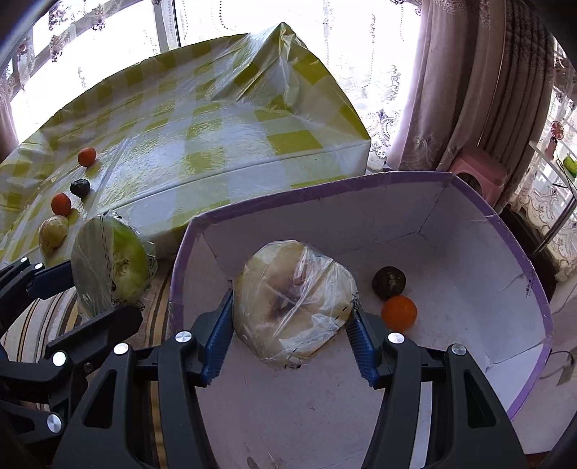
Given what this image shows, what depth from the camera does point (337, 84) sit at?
24.8 centimetres

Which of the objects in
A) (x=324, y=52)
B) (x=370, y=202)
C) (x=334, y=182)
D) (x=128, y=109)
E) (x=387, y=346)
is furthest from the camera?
(x=324, y=52)

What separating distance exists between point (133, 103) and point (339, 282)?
27.59 inches

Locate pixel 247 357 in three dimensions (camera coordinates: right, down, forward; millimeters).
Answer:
(-44, 123, 204)

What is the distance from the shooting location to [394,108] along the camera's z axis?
82.0cm

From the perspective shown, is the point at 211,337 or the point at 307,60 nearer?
the point at 211,337

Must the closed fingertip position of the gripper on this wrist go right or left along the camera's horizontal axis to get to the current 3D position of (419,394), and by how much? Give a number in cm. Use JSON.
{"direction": "right", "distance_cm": 3.8}

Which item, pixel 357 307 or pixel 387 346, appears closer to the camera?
pixel 387 346

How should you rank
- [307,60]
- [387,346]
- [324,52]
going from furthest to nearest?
[324,52]
[307,60]
[387,346]

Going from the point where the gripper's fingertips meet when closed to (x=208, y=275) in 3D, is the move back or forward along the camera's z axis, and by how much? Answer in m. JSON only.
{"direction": "forward", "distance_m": 0.062}

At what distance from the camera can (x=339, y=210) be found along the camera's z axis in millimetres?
218

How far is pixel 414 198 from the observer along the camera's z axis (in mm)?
236

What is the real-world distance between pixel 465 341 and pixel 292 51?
47.6cm

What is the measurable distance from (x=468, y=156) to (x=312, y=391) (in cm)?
111.8

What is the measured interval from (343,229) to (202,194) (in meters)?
0.154

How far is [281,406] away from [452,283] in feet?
0.868

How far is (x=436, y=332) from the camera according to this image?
206 mm

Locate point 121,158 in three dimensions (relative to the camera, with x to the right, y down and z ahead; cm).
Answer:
(-28.5, -13.6, 27.7)

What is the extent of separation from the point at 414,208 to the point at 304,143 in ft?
0.530

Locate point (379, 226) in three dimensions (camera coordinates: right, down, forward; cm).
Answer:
(11.1, -1.6, 26.0)

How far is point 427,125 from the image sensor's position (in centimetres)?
74.8

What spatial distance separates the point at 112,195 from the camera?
214 mm

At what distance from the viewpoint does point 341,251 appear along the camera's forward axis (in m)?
0.277

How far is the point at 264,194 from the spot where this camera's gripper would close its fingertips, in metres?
0.101

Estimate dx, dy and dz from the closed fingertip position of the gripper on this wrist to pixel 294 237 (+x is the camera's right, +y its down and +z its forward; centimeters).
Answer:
(0.3, -3.7, 9.9)

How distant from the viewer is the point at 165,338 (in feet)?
0.436
